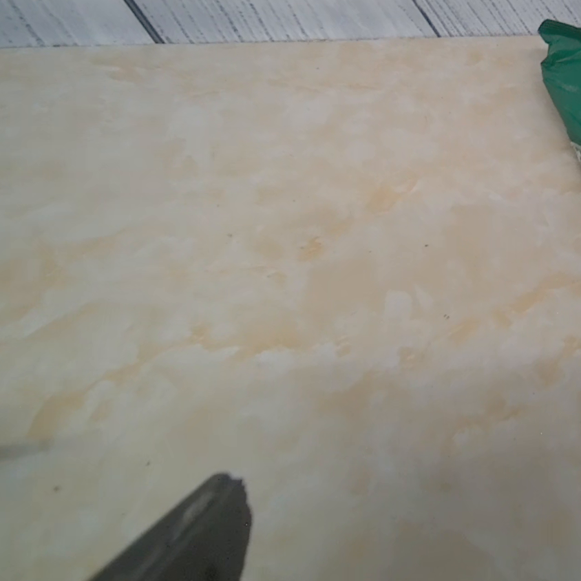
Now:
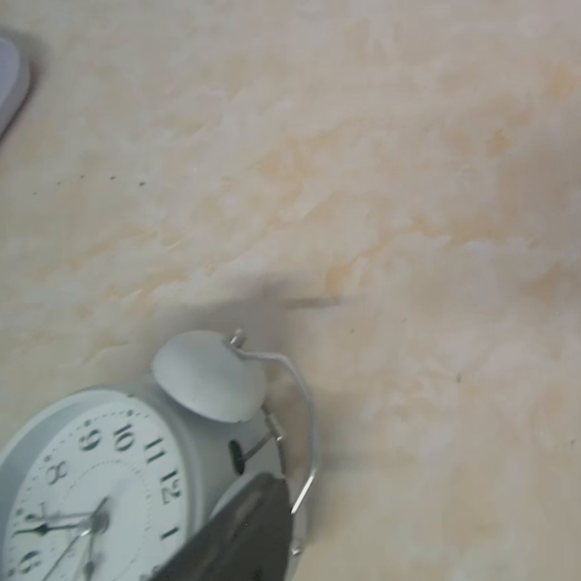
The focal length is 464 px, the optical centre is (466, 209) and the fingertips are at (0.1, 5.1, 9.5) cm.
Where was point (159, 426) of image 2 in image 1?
out of view
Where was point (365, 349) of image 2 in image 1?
[72, 515]
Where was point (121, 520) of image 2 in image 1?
out of view
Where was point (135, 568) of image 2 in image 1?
out of view
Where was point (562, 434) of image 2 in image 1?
out of view
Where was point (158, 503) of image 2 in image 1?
out of view
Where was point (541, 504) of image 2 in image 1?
out of view
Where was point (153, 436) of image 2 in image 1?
out of view
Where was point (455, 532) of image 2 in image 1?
out of view
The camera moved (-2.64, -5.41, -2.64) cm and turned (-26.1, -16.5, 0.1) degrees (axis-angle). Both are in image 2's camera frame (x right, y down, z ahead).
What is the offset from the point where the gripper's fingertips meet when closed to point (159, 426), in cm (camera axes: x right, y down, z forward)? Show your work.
Same point in image 1: out of view, so can't triangulate
Depth: about 18.1 cm
Right of the camera: about -12.0 cm
Down from the camera: about 7.9 cm
Offset = (right, down, depth) - fingertips = (-12.0, 7.9, 18.1) - (0.1, 5.1, 9.5) = (-12.1, 2.8, 8.6) cm
Between the fingers? no
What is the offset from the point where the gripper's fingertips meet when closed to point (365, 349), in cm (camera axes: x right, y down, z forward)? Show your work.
Same point in image 1: (72, 515)
Lens distortion: small
With the camera's turn undone = (72, 515) rotated by (26.1, 16.5, -0.1) degrees = (298, 245)
Parallax in y = 245 - 349 = -104 px
Pixels from centre = 245 - 209 = 36 px
Depth = (focal length * move down - pixels from centre * move ahead) / parallax = (464 * (-5.41) - 36 * (-2.64)) / (-104) = (-2510.24 - (-95.04)) / (-104) = -2415.2 / (-104) = 23.2 cm
Right of the camera: about -5.1 cm
Down from the camera: about 6.5 cm
Offset = (right, down, depth) - fingertips = (-5.1, 6.5, 23.2) - (0.1, 5.1, 9.5) = (-5.2, 1.4, 13.7) cm
Between the fingers? no
